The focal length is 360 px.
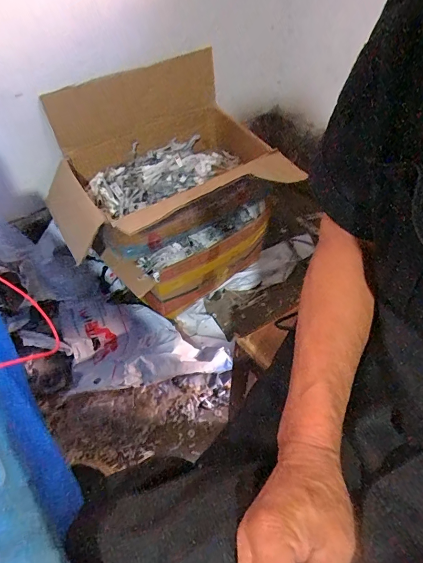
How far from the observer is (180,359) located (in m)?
0.905

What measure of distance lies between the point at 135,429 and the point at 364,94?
2.794 feet

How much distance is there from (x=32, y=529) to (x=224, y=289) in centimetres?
92.1

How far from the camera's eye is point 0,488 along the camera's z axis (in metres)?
0.276

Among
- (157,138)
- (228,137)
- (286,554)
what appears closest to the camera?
(286,554)

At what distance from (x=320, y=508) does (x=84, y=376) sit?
783 mm

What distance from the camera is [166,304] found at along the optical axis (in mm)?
1015

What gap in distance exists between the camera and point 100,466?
2.795 ft

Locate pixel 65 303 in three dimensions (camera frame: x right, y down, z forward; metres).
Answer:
(-0.404, 0.060, 1.006)

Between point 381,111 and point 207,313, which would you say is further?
point 207,313

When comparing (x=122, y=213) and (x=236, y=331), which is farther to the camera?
(x=236, y=331)

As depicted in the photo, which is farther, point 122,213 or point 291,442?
point 122,213

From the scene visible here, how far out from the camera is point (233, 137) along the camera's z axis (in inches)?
48.08

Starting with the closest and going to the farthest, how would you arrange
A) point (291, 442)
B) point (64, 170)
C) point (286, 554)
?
point (286, 554), point (291, 442), point (64, 170)

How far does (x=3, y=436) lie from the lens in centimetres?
31.0

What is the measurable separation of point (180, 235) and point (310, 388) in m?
0.681

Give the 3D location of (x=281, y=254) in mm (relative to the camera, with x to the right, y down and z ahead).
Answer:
(230, -90, 1193)

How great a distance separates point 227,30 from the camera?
3.523 ft

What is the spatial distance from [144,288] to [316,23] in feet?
3.536

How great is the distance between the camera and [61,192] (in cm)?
88.7

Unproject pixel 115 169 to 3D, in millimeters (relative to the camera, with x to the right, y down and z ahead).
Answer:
(-266, -311, 1009)

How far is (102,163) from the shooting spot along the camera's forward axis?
100.7cm

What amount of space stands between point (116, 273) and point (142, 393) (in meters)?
0.315
